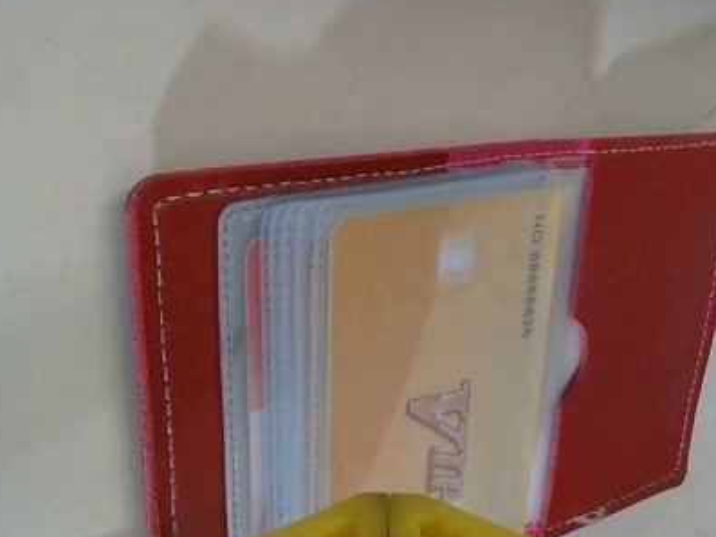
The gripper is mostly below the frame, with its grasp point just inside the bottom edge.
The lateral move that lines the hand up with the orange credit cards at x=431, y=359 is 8 millimeters to the right.
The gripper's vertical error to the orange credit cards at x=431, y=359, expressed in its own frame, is 3 millimeters up.
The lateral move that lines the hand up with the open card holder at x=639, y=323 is 63 millimeters to the right.
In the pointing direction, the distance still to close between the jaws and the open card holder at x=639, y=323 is 84 millimeters.
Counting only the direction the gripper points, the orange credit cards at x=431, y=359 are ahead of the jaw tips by 37 millimeters.
